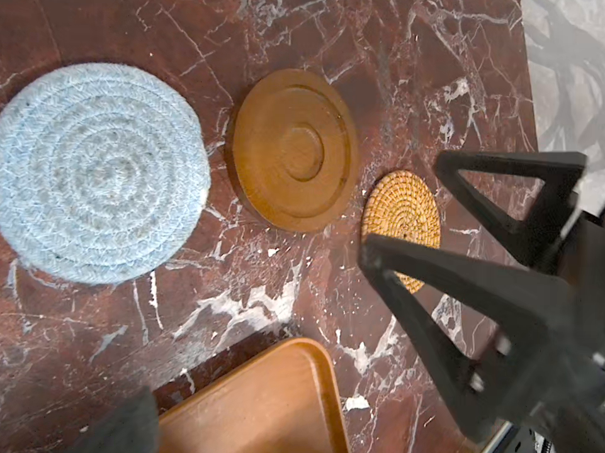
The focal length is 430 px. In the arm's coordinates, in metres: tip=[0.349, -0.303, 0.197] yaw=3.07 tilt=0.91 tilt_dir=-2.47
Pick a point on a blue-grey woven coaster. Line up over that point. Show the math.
Blue-grey woven coaster: at (93, 162)
Where the gripper would land: (110, 305)
Gap right in the picture ≈ -0.013 m
Gap up in the picture ≈ 0.070 m
Picture right, in the arm's axes = (cos(yaw), sin(yaw)) = (cos(3.07), sin(3.07)) = (-0.997, 0.072)
Picture up, in the arm's axes = (-sin(yaw), cos(yaw)) = (-0.072, -0.997)
Move = gap right × picture right + gap up × picture up = -0.013 × (-0.997, 0.072) + 0.070 × (-0.072, -0.997) = (0.008, -0.071) m
Goal = tip + move = (0.349, -0.303) + (0.008, -0.071) = (0.357, -0.374) m
Length of the move = √(0.008² + (-0.071)²) = 0.071 m
Lined up before the move (within 0.02 m)? 0.071 ≥ 0.02, so no
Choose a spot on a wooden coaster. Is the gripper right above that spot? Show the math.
Wooden coaster: at (294, 151)
Where the gripper would land: (110, 305)
Gap right in the picture ≈ 0.111 m
Gap up in the picture ≈ 0.087 m
Picture right, in the arm's axes = (cos(yaw), sin(yaw)) = (cos(3.07), sin(3.07)) = (-0.997, 0.072)
Picture up, in the arm's axes = (-sin(yaw), cos(yaw)) = (-0.072, -0.997)
Move = gap right × picture right + gap up × picture up = 0.111 × (-0.997, 0.072) + 0.087 × (-0.072, -0.997) = (-0.117, -0.079) m
Goal = tip + move = (0.349, -0.303) + (-0.117, -0.079) = (0.232, -0.382) m
Length of the move = √((-0.117)² + (-0.079)²) = 0.141 m
Lined up (within 0.02 m)? 0.141 ≥ 0.02, so no
